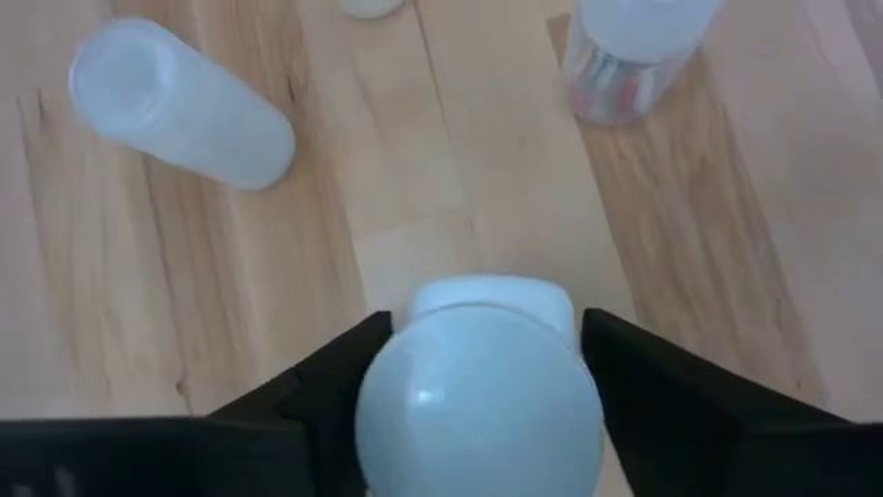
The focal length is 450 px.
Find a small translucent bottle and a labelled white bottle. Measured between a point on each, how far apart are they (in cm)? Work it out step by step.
Small translucent bottle: pixel (636, 36), depth: about 10.0 cm
Labelled white bottle: pixel (160, 101), depth: about 11.0 cm
Gap in the image plane: about 11.5 cm
Depth gap = 11.0 - 10.0 = 1.0 cm
Straight-line distance = sqrt(gap in the image plane^2 + depth gap^2) = sqrt(11.5^2 + 1.0^2) = 11.5 cm
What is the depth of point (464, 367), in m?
0.07
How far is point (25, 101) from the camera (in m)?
0.19
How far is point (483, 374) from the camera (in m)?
0.07
